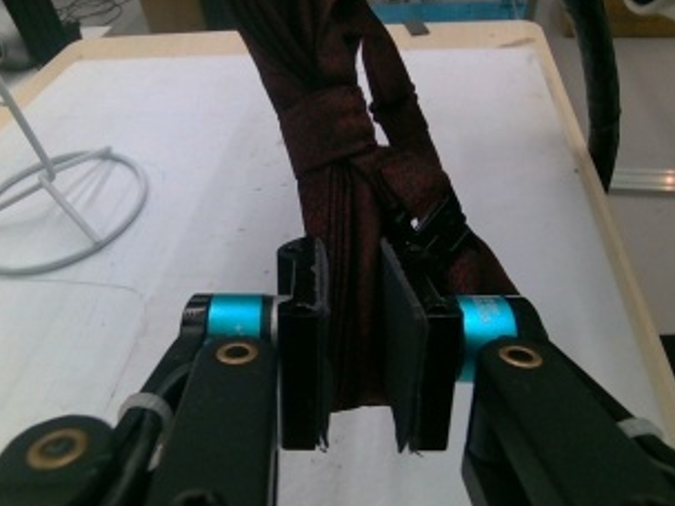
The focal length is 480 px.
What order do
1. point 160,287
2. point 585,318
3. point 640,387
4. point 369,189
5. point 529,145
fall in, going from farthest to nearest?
1. point 529,145
2. point 160,287
3. point 585,318
4. point 640,387
5. point 369,189

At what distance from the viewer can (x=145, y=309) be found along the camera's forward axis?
11.12 inches

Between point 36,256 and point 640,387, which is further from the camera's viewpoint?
point 36,256

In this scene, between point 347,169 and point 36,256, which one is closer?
point 347,169

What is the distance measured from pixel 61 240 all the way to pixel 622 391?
0.35 metres

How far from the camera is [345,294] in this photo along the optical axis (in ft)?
0.31

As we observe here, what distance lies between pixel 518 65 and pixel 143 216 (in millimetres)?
360

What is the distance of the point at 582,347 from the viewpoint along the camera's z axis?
0.833 feet

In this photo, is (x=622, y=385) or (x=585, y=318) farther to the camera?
(x=585, y=318)

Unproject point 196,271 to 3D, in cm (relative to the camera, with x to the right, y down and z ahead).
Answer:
(-9.0, 1.2, 30.2)

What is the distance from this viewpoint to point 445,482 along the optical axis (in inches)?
8.28

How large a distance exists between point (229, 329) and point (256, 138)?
0.34 meters

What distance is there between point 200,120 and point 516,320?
40.1 cm

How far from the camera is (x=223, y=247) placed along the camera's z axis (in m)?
0.32

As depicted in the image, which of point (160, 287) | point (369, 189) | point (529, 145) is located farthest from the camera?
point (529, 145)

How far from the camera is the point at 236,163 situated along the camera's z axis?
1.240ft

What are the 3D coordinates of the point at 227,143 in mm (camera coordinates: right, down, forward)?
(-93, -92, 398)

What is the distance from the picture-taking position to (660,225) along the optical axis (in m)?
1.08

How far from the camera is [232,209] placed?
1.114 feet

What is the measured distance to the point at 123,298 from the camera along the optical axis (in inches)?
11.41

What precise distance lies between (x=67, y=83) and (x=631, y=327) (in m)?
0.55

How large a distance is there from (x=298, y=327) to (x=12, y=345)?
27.2 cm

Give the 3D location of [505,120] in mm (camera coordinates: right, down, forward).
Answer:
(133, -106, 395)
